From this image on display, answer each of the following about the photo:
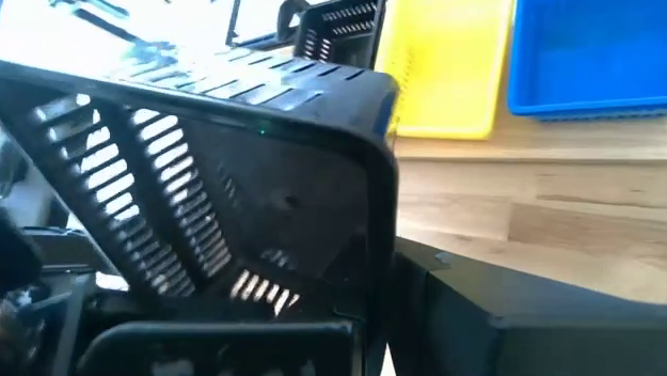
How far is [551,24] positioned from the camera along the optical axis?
319mm

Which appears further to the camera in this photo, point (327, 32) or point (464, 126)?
point (327, 32)

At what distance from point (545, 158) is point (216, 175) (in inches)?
12.44

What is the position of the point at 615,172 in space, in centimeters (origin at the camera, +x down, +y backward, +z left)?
(-1.4, -30.0, -25.0)

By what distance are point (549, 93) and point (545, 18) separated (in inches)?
2.85

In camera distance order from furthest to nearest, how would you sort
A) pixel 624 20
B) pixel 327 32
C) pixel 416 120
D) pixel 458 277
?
1. pixel 327 32
2. pixel 416 120
3. pixel 624 20
4. pixel 458 277

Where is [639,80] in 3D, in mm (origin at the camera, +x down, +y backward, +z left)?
(-89, -280, -253)

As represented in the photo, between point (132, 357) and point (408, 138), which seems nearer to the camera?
point (132, 357)

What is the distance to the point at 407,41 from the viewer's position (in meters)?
0.419

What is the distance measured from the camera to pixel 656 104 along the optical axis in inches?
8.44

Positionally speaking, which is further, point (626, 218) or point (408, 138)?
point (408, 138)

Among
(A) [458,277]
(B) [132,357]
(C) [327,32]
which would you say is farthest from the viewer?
(C) [327,32]

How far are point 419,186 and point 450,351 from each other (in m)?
0.367

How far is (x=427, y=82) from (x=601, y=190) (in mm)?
208

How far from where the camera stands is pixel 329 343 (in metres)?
0.034

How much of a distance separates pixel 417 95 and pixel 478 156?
0.336 feet

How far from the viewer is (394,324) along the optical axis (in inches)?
3.15

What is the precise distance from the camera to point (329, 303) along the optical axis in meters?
0.063

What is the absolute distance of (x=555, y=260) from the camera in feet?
1.029

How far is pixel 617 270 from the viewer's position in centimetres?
28.6

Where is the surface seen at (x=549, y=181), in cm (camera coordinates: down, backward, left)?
(-0.7, -32.9, -20.8)

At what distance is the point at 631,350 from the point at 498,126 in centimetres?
37.4

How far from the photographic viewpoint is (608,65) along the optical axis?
0.293 meters
